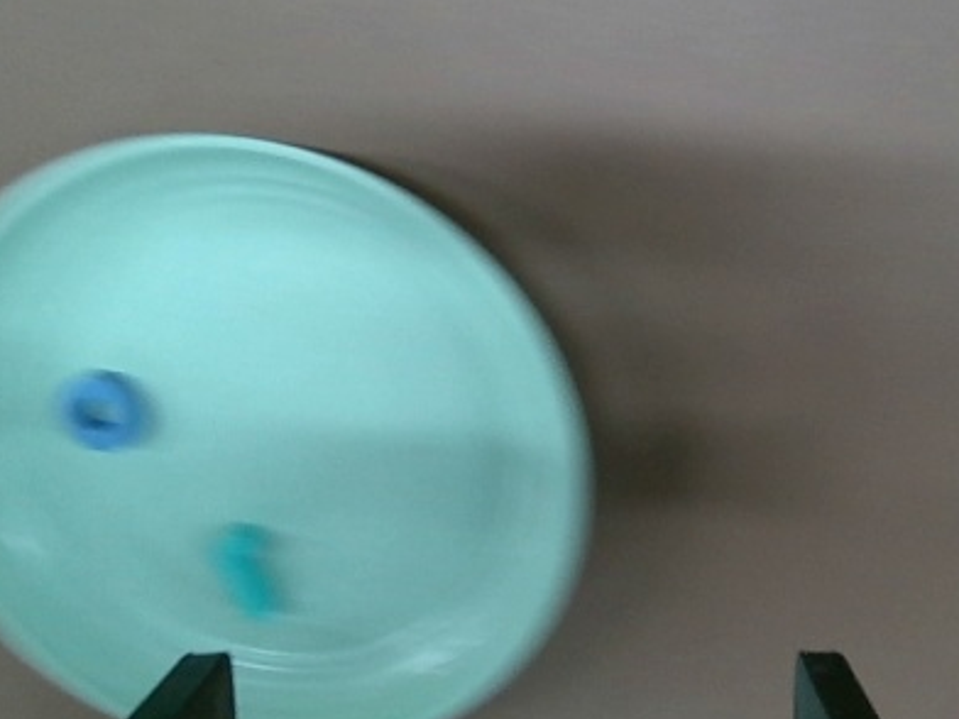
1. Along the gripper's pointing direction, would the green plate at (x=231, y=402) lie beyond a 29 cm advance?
no
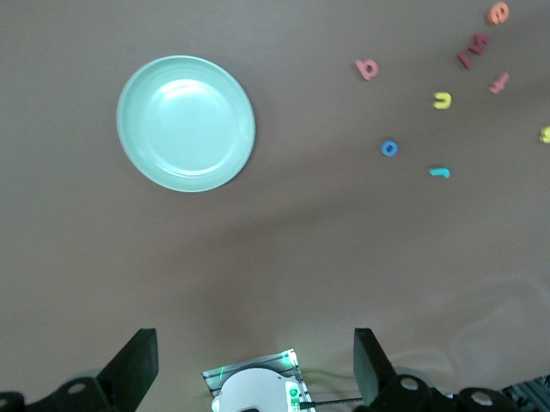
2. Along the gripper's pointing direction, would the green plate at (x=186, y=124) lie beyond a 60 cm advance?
no
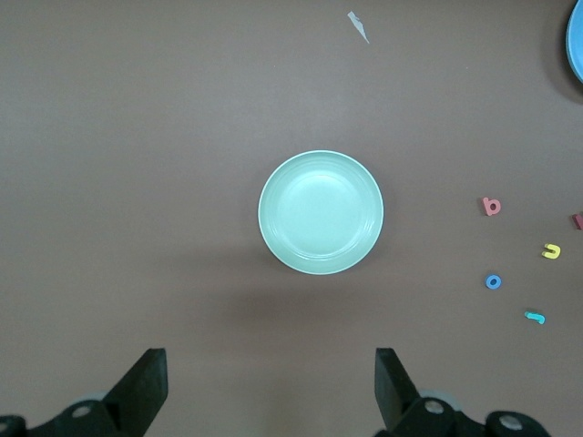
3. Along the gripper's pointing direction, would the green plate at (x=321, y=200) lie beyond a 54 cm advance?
no
